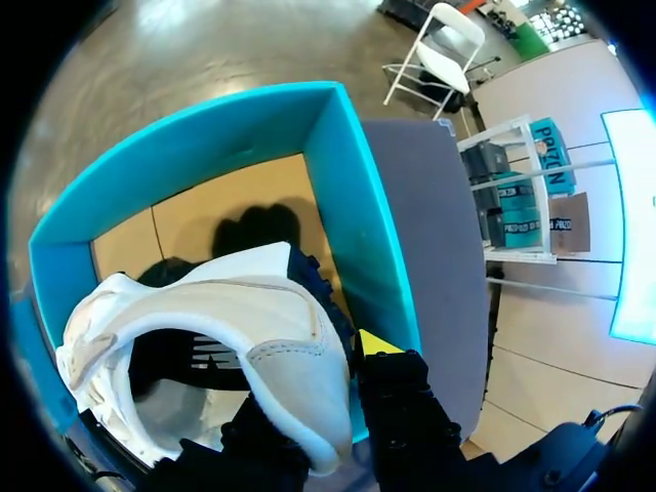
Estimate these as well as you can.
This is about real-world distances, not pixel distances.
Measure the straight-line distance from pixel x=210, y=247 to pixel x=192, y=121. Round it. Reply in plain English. Looks like 15 cm.
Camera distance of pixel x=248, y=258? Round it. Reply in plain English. Depth: 11 cm.
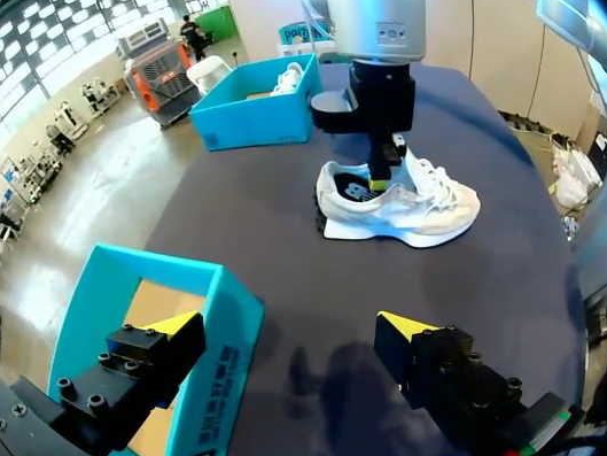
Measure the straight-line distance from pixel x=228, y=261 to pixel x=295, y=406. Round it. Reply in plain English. Looks like 27 cm.
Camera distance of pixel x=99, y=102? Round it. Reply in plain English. Depth: 494 cm.
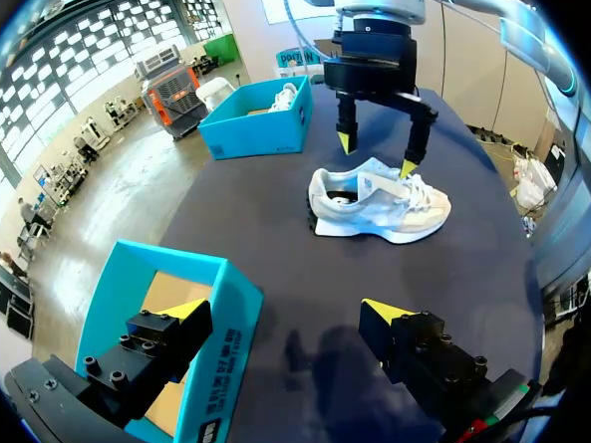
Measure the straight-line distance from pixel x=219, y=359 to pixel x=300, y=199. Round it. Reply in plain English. Looks like 36 cm.
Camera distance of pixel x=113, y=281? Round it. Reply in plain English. Depth: 30 cm.
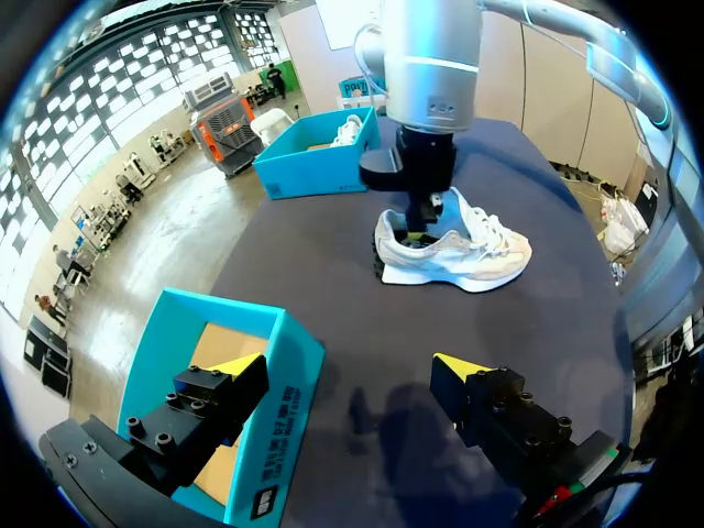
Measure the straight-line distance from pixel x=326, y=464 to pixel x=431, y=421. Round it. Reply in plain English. Looks like 16 cm.
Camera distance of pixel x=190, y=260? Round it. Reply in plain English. Depth: 200 cm.
